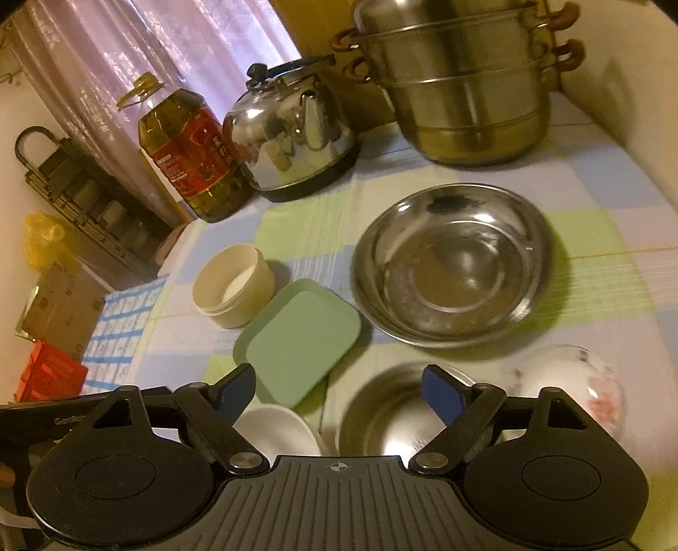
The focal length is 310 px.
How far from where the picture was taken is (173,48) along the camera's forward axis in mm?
1072

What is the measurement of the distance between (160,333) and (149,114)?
0.408 meters

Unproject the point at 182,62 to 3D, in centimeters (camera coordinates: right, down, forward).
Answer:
(-78.0, -115.9, 114.9)

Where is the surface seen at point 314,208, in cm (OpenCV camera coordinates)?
(-3.6, -13.7, 51.3)

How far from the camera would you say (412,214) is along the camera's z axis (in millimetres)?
358

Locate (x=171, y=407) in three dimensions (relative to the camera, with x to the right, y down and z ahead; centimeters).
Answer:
(-4.6, 3.3, 7.5)

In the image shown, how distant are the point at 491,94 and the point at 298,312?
368 mm

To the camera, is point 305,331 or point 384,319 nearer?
point 384,319

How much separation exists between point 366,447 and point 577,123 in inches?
23.16

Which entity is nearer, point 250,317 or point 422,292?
point 422,292

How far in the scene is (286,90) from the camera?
1.391ft

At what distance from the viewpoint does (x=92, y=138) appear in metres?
1.481

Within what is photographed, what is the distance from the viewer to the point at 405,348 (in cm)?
29.5

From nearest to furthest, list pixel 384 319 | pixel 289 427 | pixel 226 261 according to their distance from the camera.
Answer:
1. pixel 289 427
2. pixel 384 319
3. pixel 226 261

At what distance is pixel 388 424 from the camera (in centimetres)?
25.4

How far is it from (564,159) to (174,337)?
26.03 inches

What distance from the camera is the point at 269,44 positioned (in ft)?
3.749

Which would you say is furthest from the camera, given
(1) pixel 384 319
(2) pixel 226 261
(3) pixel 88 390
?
(3) pixel 88 390

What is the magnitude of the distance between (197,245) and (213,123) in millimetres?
256

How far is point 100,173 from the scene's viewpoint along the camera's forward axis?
1.719 meters

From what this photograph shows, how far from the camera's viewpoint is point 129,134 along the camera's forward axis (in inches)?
58.23

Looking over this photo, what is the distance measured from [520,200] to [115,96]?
6.766 feet
